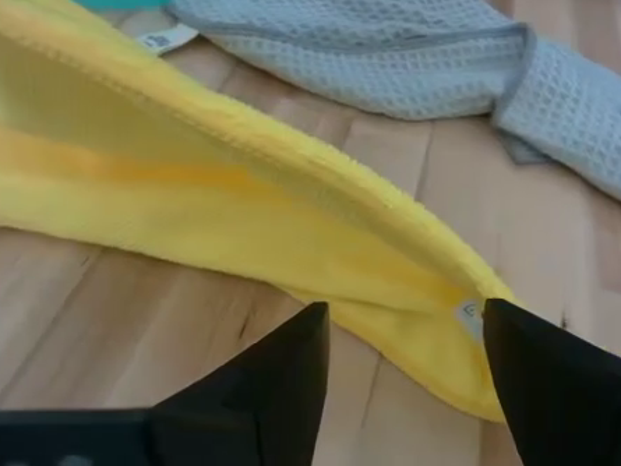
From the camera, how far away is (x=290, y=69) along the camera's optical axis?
273 millimetres

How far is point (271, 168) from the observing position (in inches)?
5.13

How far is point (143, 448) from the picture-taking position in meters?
0.037

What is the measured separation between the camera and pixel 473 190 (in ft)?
0.764

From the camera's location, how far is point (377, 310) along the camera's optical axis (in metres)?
0.179

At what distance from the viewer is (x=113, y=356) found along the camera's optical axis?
0.561 ft

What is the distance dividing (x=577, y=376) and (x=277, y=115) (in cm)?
22.1

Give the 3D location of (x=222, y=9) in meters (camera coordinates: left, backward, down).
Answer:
(0.059, -0.317, -0.152)

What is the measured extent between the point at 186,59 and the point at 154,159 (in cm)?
12.7

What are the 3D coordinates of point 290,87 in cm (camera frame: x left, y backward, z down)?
(1.1, -27.4, -8.7)

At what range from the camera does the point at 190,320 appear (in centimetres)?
18.1

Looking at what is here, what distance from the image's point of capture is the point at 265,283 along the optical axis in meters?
0.193

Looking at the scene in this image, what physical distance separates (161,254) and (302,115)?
116mm

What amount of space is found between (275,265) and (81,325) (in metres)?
0.075

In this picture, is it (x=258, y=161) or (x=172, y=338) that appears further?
(x=172, y=338)

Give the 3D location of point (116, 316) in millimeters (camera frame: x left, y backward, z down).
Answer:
(73, -181, 32)

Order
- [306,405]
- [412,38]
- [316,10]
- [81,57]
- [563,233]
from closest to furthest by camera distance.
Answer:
[306,405], [81,57], [563,233], [412,38], [316,10]

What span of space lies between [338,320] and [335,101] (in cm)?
14.3

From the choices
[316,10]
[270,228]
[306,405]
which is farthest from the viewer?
[316,10]

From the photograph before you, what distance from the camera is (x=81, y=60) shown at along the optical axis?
4.63 inches

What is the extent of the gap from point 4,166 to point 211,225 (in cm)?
9.1

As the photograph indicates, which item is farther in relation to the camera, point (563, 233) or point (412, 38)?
point (412, 38)
